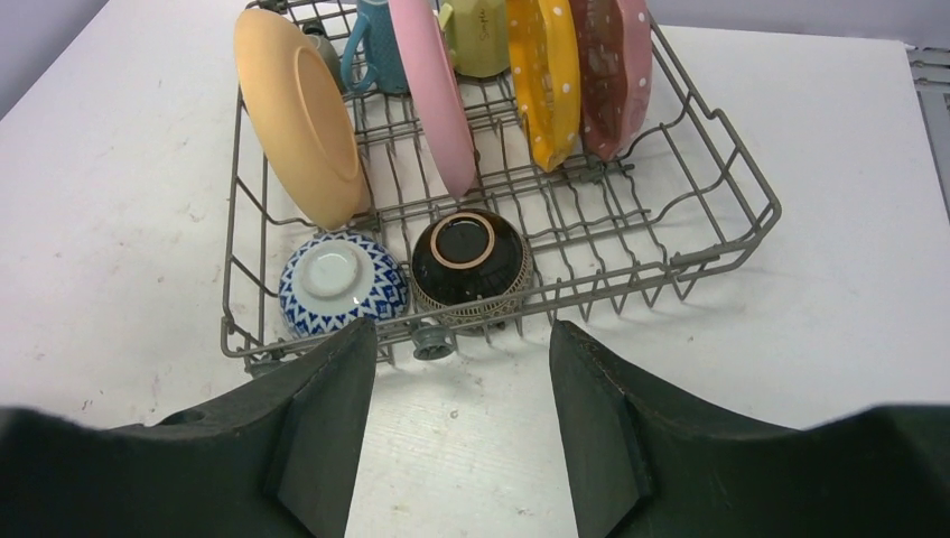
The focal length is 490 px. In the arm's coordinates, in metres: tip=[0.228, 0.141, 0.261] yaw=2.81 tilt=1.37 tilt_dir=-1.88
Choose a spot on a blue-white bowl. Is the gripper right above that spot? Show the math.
Blue-white bowl: at (344, 283)
Spot straight below the gripper: (502, 452)
Gap right in the picture ≈ -0.121 m
Gap up in the picture ≈ 0.123 m
Picture right, in the arm's axes = (cos(yaw), sin(yaw)) = (cos(2.81), sin(2.81)) = (-0.946, 0.326)
Picture up, in the arm's axes = (-sin(yaw), cos(yaw)) = (-0.326, -0.946)
Move = gap right × picture right + gap up × picture up = -0.121 × (-0.946, 0.326) + 0.123 × (-0.326, -0.946) = (0.074, -0.156) m
New position = tip + move = (0.228, 0.141) + (0.074, -0.156) = (0.302, -0.015) m
Distance to move = √(0.074² + (-0.156)²) = 0.173 m
Lined up (within 0.02 m)? 0.173 ≥ 0.02, so no
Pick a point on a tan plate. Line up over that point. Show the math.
Tan plate: at (295, 105)
Spot straight below the gripper: (502, 452)
Gap right in the picture ≈ -0.143 m
Gap up in the picture ≈ 0.230 m
Picture right, in the arm's axes = (cos(yaw), sin(yaw)) = (cos(2.81), sin(2.81)) = (-0.946, 0.326)
Picture up, in the arm's axes = (-sin(yaw), cos(yaw)) = (-0.326, -0.946)
Move = gap right × picture right + gap up × picture up = -0.143 × (-0.946, 0.326) + 0.230 × (-0.326, -0.946) = (0.060, -0.264) m
New position = tip + move = (0.228, 0.141) + (0.060, -0.264) = (0.288, -0.123) m
Distance to move = √(0.060² + (-0.264)²) = 0.271 m
Lined up before the move (within 0.02 m)? 0.271 ≥ 0.02, so no
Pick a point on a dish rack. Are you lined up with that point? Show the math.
Dish rack: at (641, 223)
Spot straight below the gripper: (502, 452)
Gap right in the picture ≈ 0.140 m
Gap up in the picture ≈ 0.204 m
Picture right, in the arm's axes = (cos(yaw), sin(yaw)) = (cos(2.81), sin(2.81)) = (-0.946, 0.326)
Picture up, in the arm's axes = (-sin(yaw), cos(yaw)) = (-0.326, -0.946)
Move = gap right × picture right + gap up × picture up = 0.140 × (-0.946, 0.326) + 0.204 × (-0.326, -0.946) = (-0.199, -0.147) m
New position = tip + move = (0.228, 0.141) + (-0.199, -0.147) = (0.029, -0.006) m
Distance to move = √((-0.199)² + (-0.147)²) = 0.247 m
Lined up (within 0.02 m)? 0.247 ≥ 0.02, so no
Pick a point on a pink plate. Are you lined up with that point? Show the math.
Pink plate: at (424, 50)
Spot straight below the gripper: (502, 452)
Gap right in the picture ≈ -0.040 m
Gap up in the picture ≈ 0.251 m
Picture right, in the arm's axes = (cos(yaw), sin(yaw)) = (cos(2.81), sin(2.81)) = (-0.946, 0.326)
Picture up, in the arm's axes = (-sin(yaw), cos(yaw)) = (-0.326, -0.946)
Move = gap right × picture right + gap up × picture up = -0.040 × (-0.946, 0.326) + 0.251 × (-0.326, -0.946) = (-0.044, -0.250) m
New position = tip + move = (0.228, 0.141) + (-0.044, -0.250) = (0.184, -0.109) m
Distance to move = √((-0.044)² + (-0.250)²) = 0.254 m
Lined up (within 0.02 m)? 0.254 ≥ 0.02, so no
